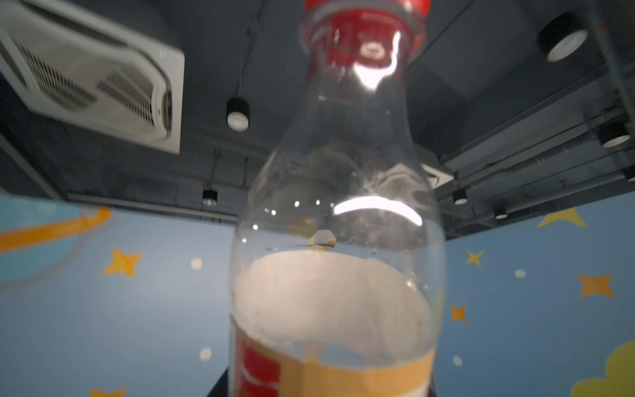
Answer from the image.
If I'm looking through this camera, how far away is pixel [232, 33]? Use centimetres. Looks like 151.9 centimetres.
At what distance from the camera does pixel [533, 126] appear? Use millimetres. Its depth is about 1956 millimetres.
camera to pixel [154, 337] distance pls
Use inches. Its depth is about 15.5 inches.
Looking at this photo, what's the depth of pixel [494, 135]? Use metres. Depth: 2.040 metres.
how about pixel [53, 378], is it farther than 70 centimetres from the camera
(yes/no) No
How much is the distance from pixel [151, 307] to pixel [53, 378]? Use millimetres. That's roughly 136 millimetres.
